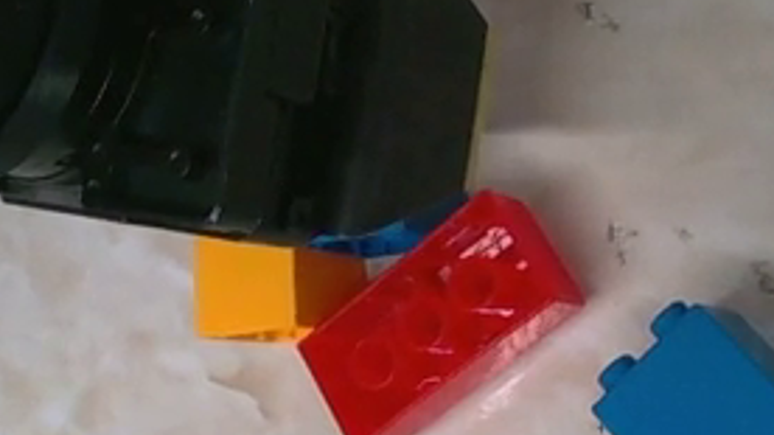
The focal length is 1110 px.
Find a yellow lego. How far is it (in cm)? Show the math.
Location: (250, 290)
Endpoints: (194, 287), (351, 296)
Size in pixels = √((351 - 194)² + (296 - 287)²) = 157 px
True size ≈ 4.0 cm
Distance from the camera = focal length × true size / size in pixels = 1110 × 4.0 / 157 = 28.3 cm
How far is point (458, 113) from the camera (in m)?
0.224
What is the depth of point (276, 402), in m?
0.304
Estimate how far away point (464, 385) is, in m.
0.263
